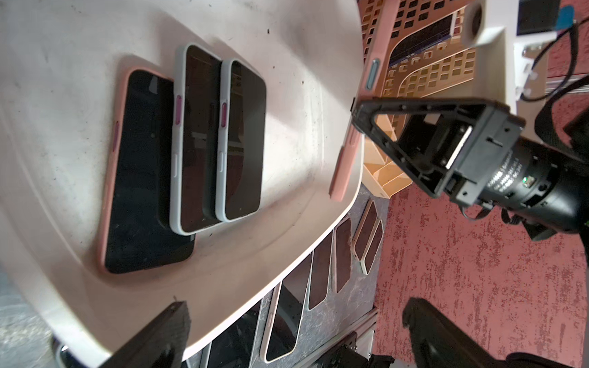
[request] Which is farther out, point x=112, y=151 or point x=257, y=261?
[reply] point x=257, y=261
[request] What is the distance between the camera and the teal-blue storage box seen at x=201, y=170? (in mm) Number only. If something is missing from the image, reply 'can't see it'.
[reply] can't see it
[request] The pink-cased phone seen at x=385, y=32 is how far from the camera? (in mm) Number only. If something is missing from the image, reply 'can't see it'.
[reply] 167
